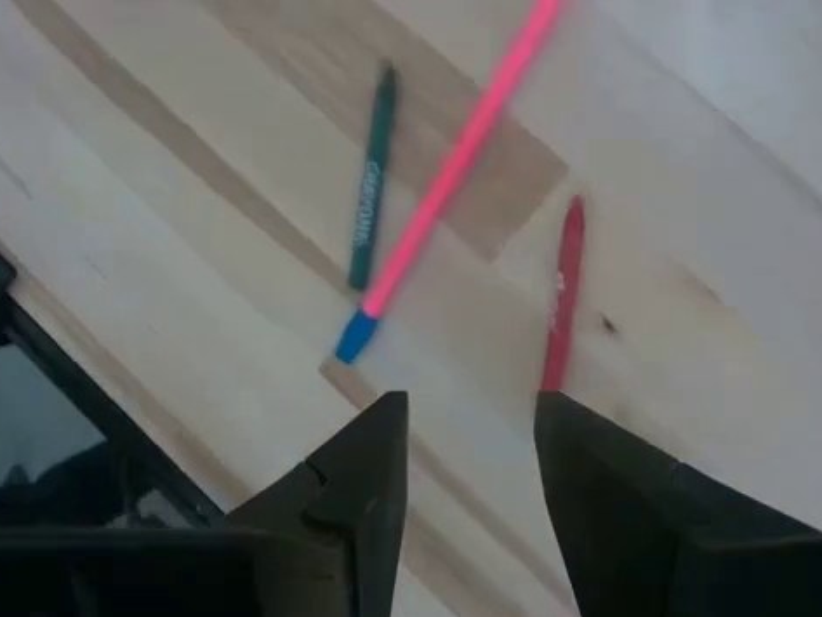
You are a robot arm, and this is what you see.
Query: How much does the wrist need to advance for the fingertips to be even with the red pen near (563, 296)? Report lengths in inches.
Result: The red pen near (563, 296) is 4.2in ahead.
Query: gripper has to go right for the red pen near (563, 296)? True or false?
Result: true
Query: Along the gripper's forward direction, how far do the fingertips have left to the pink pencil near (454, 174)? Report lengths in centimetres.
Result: Around 12.4cm forward.
